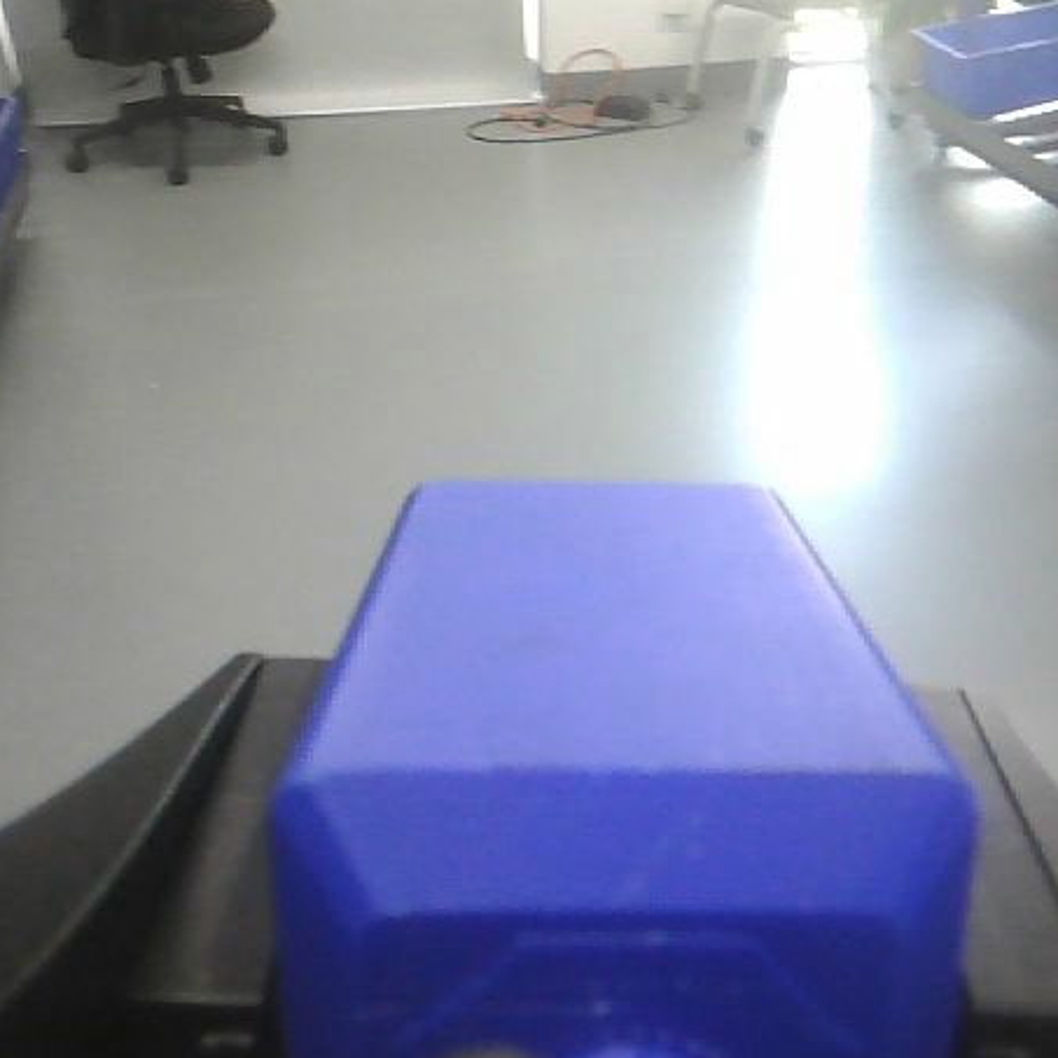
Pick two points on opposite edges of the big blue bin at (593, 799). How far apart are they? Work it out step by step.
True span ≈ 4.4 cm
Opposite edges: (274, 799), (972, 799)
Apparent span = 972 - 274 = 698 px
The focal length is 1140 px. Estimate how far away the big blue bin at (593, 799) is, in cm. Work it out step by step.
Distance from the camera = focal length · true span / apparent span = 1140 · 4.4 / 698 = 7.2 cm
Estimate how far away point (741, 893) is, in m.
0.068
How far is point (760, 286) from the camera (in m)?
2.672
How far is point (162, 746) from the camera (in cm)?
9.4
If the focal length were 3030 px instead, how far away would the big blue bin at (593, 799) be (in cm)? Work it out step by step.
Distance from the camera = focal length · true span / apparent span = 3030 · 4.4 / 698 = 19.1 cm
